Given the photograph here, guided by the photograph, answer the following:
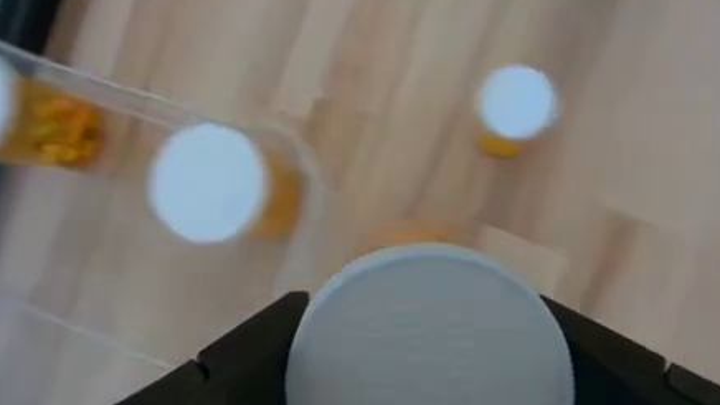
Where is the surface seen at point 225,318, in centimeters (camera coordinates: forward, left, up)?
(26.6, 6.7, -5.8)

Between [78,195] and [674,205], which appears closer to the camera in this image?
[674,205]

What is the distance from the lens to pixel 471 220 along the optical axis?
0.24 metres

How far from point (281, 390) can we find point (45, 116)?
0.23 meters

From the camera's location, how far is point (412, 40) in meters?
0.25

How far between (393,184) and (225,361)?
18.5 centimetres

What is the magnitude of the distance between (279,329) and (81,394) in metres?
0.25

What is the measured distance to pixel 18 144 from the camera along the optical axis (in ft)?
0.78

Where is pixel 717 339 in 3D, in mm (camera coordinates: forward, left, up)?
(218, -151, -58)

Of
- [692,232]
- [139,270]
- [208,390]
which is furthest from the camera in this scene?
[139,270]

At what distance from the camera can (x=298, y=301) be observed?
9.9 centimetres

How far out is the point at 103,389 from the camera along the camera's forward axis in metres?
0.28

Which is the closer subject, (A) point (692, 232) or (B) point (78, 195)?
(A) point (692, 232)

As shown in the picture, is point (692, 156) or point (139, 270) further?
point (139, 270)

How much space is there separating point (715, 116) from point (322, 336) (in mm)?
220

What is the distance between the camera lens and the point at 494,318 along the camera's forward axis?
0.08 meters

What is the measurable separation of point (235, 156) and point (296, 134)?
7.0 centimetres

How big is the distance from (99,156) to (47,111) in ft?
0.13

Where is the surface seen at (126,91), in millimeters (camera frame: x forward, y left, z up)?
(283, 121, 57)

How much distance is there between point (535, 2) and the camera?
0.777 feet

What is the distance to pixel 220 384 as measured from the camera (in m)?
0.07

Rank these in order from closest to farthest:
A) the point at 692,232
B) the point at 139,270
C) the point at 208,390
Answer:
the point at 208,390 < the point at 692,232 < the point at 139,270

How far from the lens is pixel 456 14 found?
24.9cm
